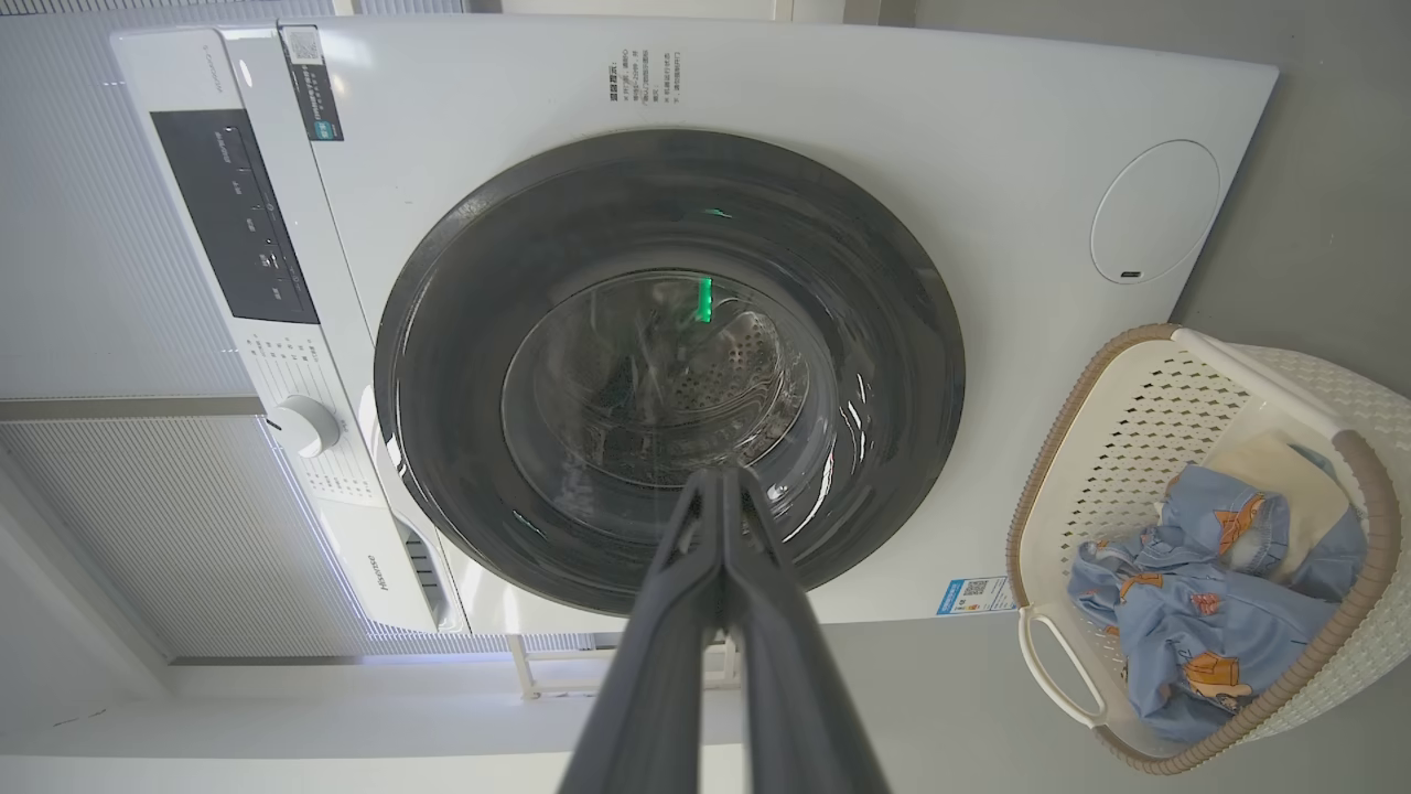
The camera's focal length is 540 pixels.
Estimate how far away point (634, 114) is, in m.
0.338
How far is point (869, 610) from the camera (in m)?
0.628
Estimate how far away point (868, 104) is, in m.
0.340
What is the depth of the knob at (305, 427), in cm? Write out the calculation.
Real size ≈ 5.2 cm
Edges: (287, 397), (320, 452)
Size in the image = √((320 − 287)² + (452 − 397)²) = 64 px
Depth = focal length × real size ÷ size in the image = 540 × 5.2 ÷ 64 = 43.9 cm
